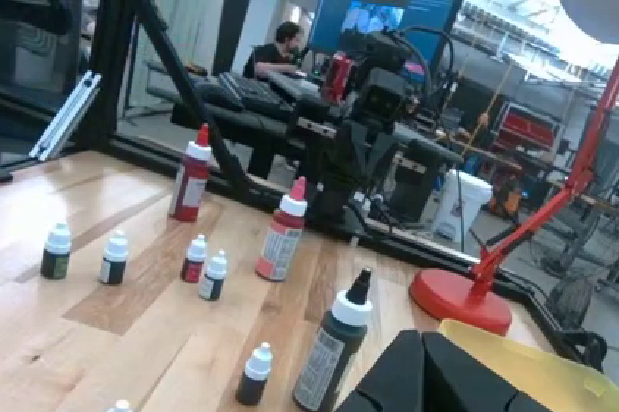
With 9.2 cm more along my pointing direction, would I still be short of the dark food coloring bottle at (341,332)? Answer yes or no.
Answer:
Yes
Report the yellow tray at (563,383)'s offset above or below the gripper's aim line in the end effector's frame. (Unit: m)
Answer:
Down 0.220 m
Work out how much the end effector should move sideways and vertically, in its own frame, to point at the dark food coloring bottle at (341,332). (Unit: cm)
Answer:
Left 3.4 cm / down 10.6 cm
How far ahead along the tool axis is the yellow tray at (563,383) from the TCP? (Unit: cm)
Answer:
30.6 cm
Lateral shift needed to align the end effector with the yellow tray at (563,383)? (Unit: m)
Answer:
Right 0.179 m
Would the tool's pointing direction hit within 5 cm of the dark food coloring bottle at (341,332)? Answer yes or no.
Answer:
No
